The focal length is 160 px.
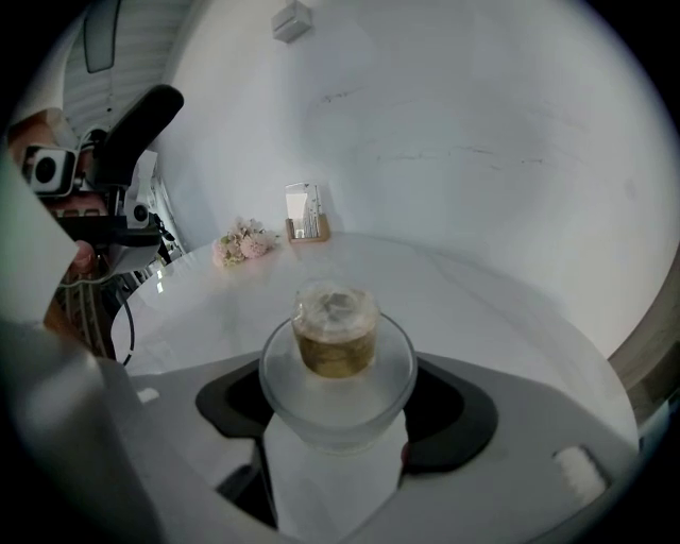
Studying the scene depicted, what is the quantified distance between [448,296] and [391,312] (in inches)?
3.05

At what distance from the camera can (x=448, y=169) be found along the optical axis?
0.217m

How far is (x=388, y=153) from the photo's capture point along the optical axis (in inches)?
10.04

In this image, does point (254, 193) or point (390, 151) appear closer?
point (390, 151)

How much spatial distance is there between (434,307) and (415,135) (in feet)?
0.926

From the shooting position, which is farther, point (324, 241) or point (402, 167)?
point (324, 241)

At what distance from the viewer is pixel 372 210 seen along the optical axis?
1.100ft

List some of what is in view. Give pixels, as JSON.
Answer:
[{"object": "small bottle", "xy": [338, 367]}]

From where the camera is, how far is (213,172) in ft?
1.946

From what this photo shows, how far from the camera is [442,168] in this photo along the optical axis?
222 millimetres

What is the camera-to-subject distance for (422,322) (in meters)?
0.150

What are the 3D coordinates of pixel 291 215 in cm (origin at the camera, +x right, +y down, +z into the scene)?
(-12.1, -14.1, 38.0)

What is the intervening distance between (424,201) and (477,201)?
0.097m

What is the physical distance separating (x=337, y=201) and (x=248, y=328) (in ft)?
1.065

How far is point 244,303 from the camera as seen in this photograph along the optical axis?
0.215m

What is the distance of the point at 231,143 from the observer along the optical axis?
17.19 inches

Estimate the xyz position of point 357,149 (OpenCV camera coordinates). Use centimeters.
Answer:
(3.5, -24.7, 27.8)

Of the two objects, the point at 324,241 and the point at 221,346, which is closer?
the point at 221,346
